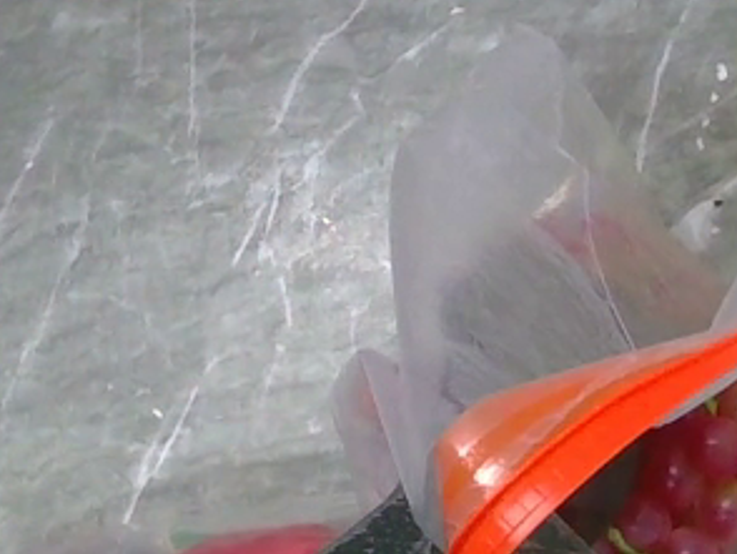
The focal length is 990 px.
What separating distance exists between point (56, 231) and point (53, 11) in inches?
3.83

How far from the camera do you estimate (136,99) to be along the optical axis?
1.380 feet

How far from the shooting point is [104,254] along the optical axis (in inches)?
16.00

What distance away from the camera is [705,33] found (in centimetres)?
37.4

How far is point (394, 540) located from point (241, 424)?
28.4cm

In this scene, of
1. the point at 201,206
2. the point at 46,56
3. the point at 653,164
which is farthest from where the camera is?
the point at 46,56

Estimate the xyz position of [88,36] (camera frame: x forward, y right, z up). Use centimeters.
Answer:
(43.3, -11.4, 9.9)

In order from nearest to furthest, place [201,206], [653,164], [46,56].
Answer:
[653,164], [201,206], [46,56]

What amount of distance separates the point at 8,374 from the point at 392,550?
0.34 m

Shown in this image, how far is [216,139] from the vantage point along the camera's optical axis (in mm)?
408

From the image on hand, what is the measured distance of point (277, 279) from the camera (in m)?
0.39

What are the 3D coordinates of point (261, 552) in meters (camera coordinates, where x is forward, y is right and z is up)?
(0.294, -0.031, -0.082)

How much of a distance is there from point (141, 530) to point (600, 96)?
0.24 metres

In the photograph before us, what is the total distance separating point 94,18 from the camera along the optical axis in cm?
43.5

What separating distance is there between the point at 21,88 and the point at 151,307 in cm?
11.3

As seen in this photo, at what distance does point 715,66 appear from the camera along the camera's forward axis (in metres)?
0.37

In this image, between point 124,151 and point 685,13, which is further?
point 124,151

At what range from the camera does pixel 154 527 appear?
0.37 metres

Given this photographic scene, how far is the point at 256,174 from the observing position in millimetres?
400

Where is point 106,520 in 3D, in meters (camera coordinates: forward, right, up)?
(0.378, -0.096, -0.091)

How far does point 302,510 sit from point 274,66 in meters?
0.18

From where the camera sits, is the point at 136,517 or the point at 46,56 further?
the point at 46,56
